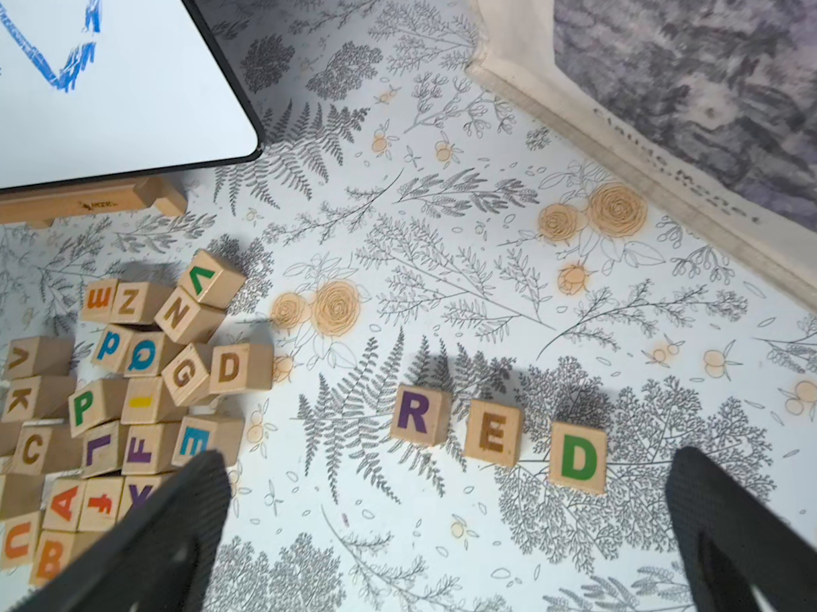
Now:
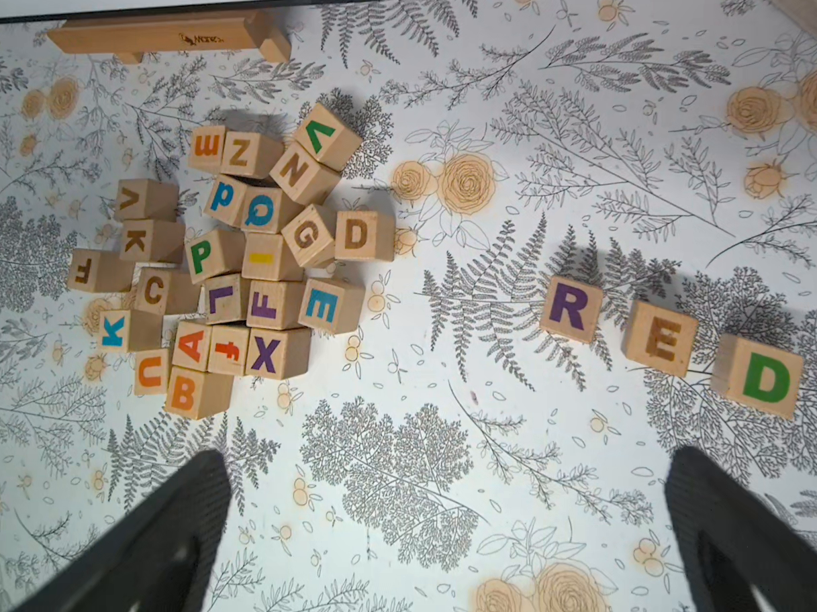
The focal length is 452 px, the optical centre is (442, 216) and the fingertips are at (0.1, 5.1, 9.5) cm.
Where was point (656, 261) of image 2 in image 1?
[496, 360]
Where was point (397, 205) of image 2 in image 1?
[276, 334]
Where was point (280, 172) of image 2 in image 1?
[163, 316]
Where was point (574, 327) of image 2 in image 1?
[419, 432]
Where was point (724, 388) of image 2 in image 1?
[551, 473]
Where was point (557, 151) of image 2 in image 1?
[410, 271]
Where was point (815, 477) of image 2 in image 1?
[647, 552]
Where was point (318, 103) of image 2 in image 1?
[207, 248]
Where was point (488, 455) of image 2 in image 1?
[359, 581]
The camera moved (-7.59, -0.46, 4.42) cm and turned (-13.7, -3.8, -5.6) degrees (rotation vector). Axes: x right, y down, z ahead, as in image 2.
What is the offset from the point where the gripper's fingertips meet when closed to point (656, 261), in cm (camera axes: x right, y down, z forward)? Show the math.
In image 1: (496, 360)
Lens distortion: small
Corrected for the turn = (496, 360) rotated by (13.7, 3.8, 5.6) degrees = (515, 254)
Disparity in x = 515 - 656 = -141 px
Pixels from centre = 515 - 442 = 73 px
Depth = (focal length * move right - pixels from centre * move ahead) / disparity = (452 * (-7.59) - 73 * 4.42) / (-141) = (-3430.68 - 322.66) / (-141) = -3753.34 / (-141) = 26.6 cm
Right of the camera = (x - centre x) * depth / focal length = (656 - 442) * 26.6 / 452 = 12.6 cm
Down from the camera = (y - centre y) * depth / focal length = (261 - 216) * 26.6 / 452 = 2.6 cm
Offset = (right, down, depth) - fingertips = (12.6, 2.6, 26.6) - (0.1, 5.1, 9.5) = (12.5, -2.5, 17.1) cm
Would the fingertips close on that exact spot? no
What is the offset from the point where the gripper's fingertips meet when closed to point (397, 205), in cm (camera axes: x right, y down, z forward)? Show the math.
In image 1: (276, 334)
Lens distortion: small
Corrected for the turn = (276, 334) rotated by (13.7, 3.8, 5.6) degrees = (308, 208)
Disparity in x = 308 - 397 = -89 px
Pixels from centre = 308 - 442 = -134 px
Depth = (focal length * move right - pixels from centre * move ahead) / disparity = (452 * (-7.59) - (-134) * 4.42) / (-89) = (-3430.68 - (-592.28)) / (-89) = -2838.4 / (-89) = 31.9 cm
Right of the camera = (x - centre x) * depth / focal length = (397 - 442) * 31.9 / 452 = -3.2 cm
Down from the camera = (y - centre y) * depth / focal length = (205 - 216) * 31.9 / 452 = -0.8 cm
Offset = (right, down, depth) - fingertips = (-3.2, -0.8, 31.9) - (0.1, 5.1, 9.5) = (-3.3, -5.9, 22.4) cm
Would the fingertips close on that exact spot? no
